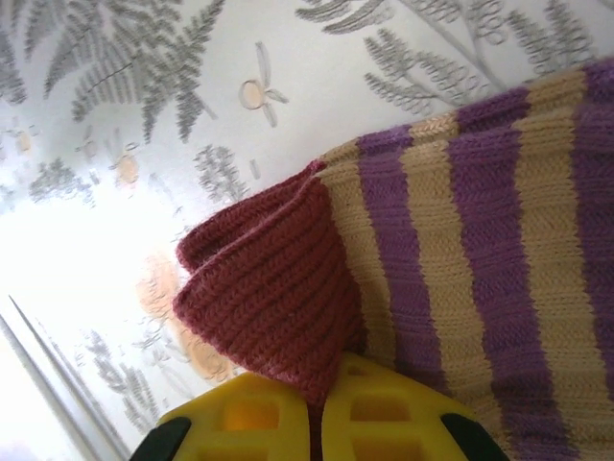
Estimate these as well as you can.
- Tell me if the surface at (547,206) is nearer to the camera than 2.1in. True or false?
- False
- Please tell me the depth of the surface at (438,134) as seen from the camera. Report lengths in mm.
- 77mm
